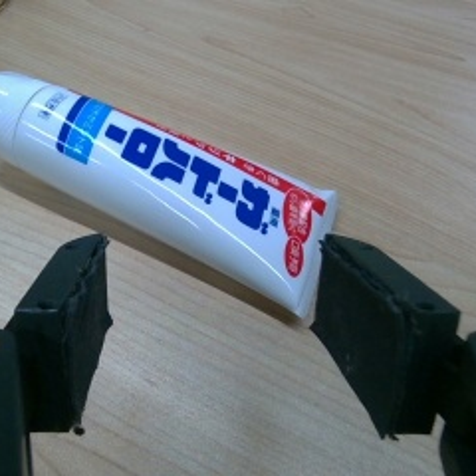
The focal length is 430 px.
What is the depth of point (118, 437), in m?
0.138
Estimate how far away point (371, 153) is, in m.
0.208
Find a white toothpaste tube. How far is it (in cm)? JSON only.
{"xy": [237, 213], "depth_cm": 16.0}
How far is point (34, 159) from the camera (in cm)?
17.1
